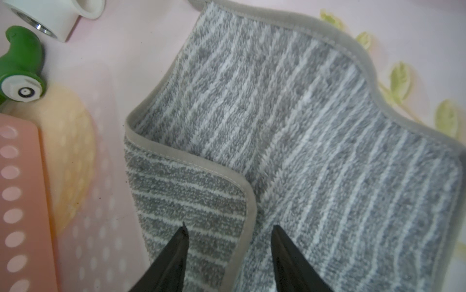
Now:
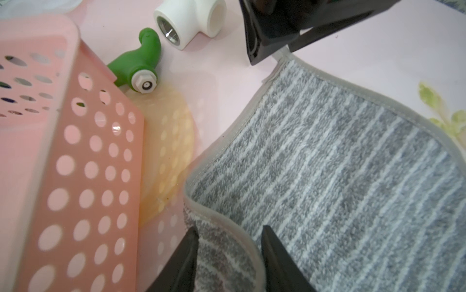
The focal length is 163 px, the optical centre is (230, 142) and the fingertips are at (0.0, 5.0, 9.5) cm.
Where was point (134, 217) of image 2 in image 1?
[43, 231]
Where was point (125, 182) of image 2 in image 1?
[12, 200]
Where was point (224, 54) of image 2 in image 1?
[113, 34]
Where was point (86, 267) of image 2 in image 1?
out of view
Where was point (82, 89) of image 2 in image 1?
out of view
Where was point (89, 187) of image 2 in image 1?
out of view
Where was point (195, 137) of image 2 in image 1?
[95, 134]
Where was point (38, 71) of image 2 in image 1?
out of view
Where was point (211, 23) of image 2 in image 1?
[82, 1]
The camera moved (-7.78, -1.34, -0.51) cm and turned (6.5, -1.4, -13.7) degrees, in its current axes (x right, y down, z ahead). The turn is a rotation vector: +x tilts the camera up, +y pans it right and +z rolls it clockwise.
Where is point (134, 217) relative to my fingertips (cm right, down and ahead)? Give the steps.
Match in image 1: (43, 231)
Lens distortion: small
Without the rotation = (43, 231) rotated by (-6.5, 1.4, 13.7) degrees = (24, 204)
Disparity in x = 24 - 134 = -110 px
Pixels from centre = 24 - 230 = -206 px
Depth = (focal length · move right - pixels from centre · move ahead) / disparity = (163 · (-7.78) - (-206) · (-0.51)) / (-110) = (-1268.14 - 105.06) / (-110) = -1373.2 / (-110) = 12.5 cm
Right of the camera ≈ -7.3 cm
Down from the camera ≈ 5.4 cm
From the fingertips = (right, down, depth) - fingertips = (-7.3, 5.4, 12.5) - (0.0, 5.0, 9.5) = (-7.3, 0.4, 3.0) cm
Between the fingers? no
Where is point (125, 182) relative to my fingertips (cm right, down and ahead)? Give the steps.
Match in image 1: (12, 200)
Lens distortion: small
Without the rotation = (12, 200) rotated by (-6.5, 1.4, 13.7) degrees = (7, 165)
Disparity in x = 7 - 125 = -118 px
Pixels from centre = 7 - 230 = -223 px
Depth = (focal length · move right - pixels from centre · move ahead) / disparity = (163 · (-7.78) - (-223) · (-0.51)) / (-118) = (-1268.14 - 113.73) / (-118) = -1381.87 / (-118) = 11.7 cm
Right of the camera ≈ -7.5 cm
Down from the camera ≈ 2.6 cm
From the fingertips = (right, down, depth) - fingertips = (-7.5, 2.6, 11.7) - (0.0, 5.0, 9.5) = (-7.5, -2.4, 2.2) cm
Between the fingers? no
